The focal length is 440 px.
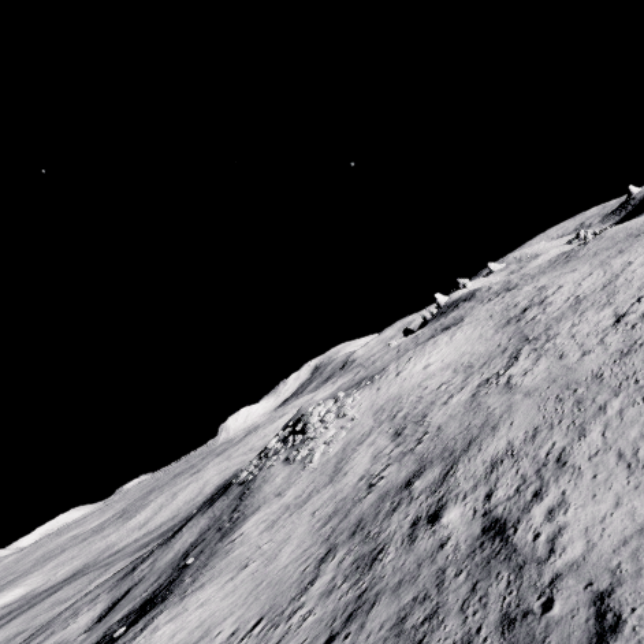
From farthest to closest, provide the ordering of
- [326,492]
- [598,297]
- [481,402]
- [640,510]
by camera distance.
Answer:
[598,297] > [326,492] > [481,402] > [640,510]

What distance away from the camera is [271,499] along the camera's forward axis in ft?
106

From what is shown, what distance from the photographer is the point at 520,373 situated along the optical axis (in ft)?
83.7

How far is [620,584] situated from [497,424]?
11.5 meters

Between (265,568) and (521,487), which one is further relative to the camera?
(265,568)

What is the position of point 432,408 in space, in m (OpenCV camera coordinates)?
(7.30, 5.65, 28.83)

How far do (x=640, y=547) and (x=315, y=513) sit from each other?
17.4 metres

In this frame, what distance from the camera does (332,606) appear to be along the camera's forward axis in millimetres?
16526

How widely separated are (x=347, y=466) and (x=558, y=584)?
17.9 meters

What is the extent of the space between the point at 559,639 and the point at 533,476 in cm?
688

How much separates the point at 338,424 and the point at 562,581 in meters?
25.9

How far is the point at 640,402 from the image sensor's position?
16409mm

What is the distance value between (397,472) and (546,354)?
36.9ft

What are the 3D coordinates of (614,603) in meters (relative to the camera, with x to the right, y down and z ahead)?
(6.66, 6.40, 10.06)

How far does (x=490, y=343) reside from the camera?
1327 inches

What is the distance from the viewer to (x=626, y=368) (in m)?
19.1

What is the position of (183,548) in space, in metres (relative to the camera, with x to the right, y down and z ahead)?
(-11.43, 18.85, 37.39)

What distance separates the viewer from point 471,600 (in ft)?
42.0

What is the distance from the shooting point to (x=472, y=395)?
2685 centimetres

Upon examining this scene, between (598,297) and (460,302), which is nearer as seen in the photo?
(598,297)

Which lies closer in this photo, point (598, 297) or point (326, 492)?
point (326, 492)

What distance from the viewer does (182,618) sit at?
74.4ft

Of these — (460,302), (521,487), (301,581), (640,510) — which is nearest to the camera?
(640,510)
